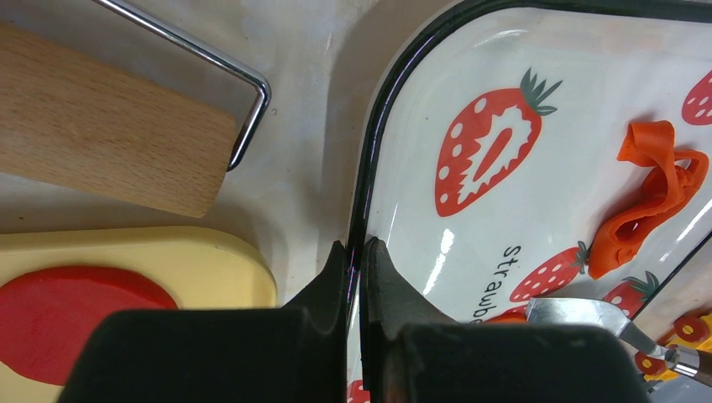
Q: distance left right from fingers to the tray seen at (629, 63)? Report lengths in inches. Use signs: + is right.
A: 4.2
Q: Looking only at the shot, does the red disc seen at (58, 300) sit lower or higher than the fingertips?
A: lower
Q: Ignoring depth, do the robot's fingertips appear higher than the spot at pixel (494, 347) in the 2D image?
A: yes
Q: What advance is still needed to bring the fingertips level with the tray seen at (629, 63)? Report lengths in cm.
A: 5.3
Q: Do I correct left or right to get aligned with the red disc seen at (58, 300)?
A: left
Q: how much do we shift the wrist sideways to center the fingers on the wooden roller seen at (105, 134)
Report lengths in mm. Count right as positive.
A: -56
